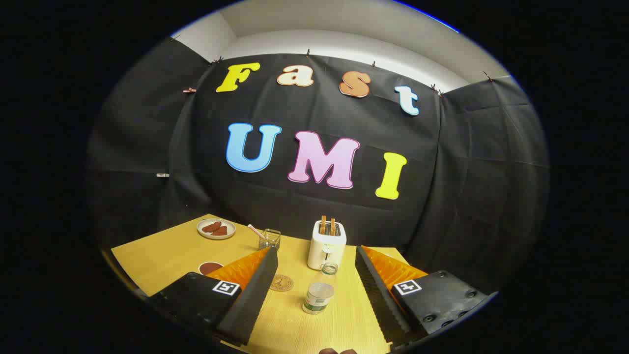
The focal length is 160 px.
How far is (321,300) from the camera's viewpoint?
0.26m

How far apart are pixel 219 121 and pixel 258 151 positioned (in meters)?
0.38

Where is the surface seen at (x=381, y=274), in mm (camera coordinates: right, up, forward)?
(44, -72, 89)

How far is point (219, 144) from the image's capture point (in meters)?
0.80

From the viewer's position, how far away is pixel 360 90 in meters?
0.88

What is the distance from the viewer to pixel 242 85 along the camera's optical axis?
0.80m

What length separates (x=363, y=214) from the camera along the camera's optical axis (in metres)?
0.85

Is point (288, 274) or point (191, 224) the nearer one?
point (288, 274)

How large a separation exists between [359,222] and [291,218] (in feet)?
1.23

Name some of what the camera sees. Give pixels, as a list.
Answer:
- light wooden table (162, 255)

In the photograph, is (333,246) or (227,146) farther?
(227,146)

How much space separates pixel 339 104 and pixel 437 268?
1.33 meters

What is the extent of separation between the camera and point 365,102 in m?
0.87

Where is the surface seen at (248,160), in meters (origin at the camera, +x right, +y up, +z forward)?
(-0.378, 0.144, 0.811)

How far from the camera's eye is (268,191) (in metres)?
0.82

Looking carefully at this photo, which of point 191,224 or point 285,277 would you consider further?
point 191,224

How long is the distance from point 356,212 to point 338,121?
0.59 meters

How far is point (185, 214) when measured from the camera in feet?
2.70
